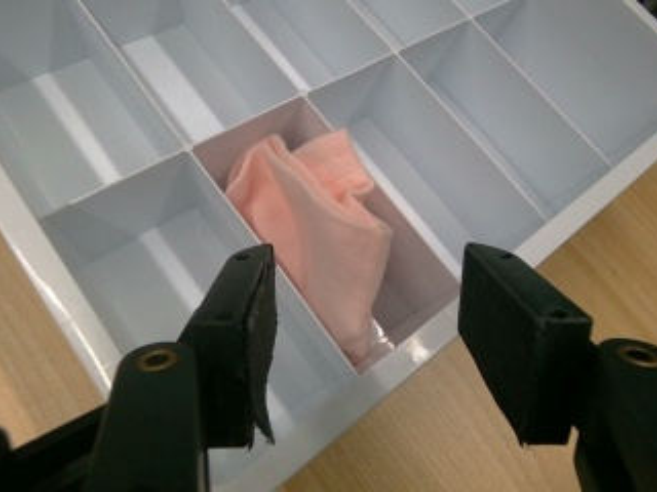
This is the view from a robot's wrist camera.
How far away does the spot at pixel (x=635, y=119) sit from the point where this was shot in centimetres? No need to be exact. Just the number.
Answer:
26
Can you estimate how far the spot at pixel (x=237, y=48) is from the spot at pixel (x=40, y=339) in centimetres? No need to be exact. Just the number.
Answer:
17
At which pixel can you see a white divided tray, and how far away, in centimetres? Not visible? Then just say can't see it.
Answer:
(x=555, y=62), 28 cm
